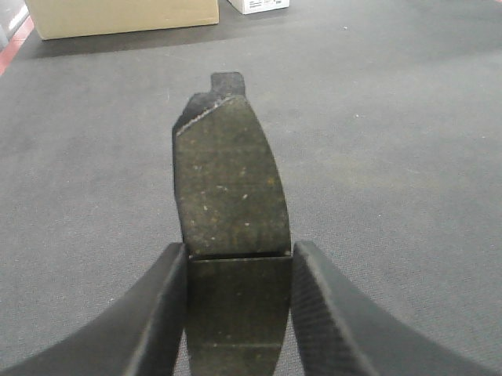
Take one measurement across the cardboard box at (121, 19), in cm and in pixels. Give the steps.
True size ~ 45.7 cm
Opposite edges: (32, 19), (219, 19)
Size in pixels = 219 - 32 = 187 px
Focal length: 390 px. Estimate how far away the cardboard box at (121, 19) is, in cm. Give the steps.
Depth = focal length * true size / size in pixels = 390 * 45.7 / 187 = 95.3 cm
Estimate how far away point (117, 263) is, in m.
0.42
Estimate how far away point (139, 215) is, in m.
0.48
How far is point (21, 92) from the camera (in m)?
0.77
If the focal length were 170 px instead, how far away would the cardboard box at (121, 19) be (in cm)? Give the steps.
Depth = focal length * true size / size in pixels = 170 * 45.7 / 187 = 41.5 cm
